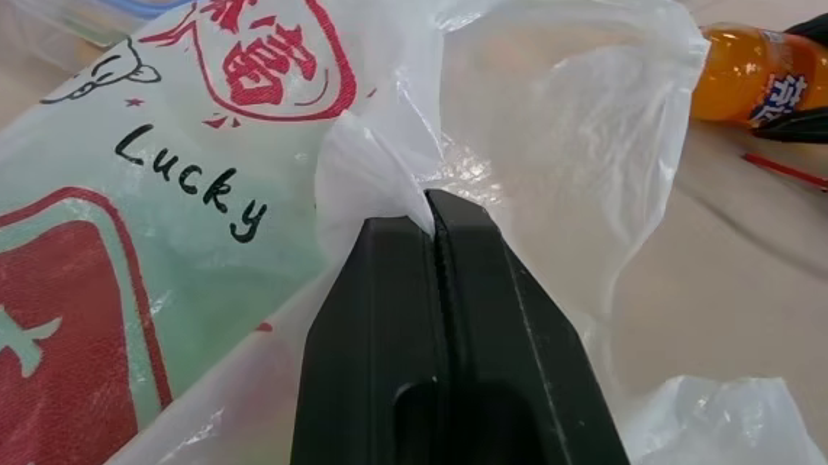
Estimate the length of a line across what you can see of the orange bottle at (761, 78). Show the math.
Actual size ≈ 5.4 cm
Endpoints: (757, 123), (766, 31)
Size in pixels = √((766 − 757)² + (123 − 31)²) = 92 px
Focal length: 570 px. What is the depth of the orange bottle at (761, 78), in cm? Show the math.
Depth = focal length × actual size / size in pixels = 570 × 5.4 / 92 = 33.5 cm
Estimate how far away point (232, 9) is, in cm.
16.1
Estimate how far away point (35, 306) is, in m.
0.118
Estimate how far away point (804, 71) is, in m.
0.316
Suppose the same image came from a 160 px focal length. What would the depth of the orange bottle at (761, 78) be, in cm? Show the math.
Depth = focal length × actual size / size in pixels = 160 × 5.4 / 92 = 9.4 cm
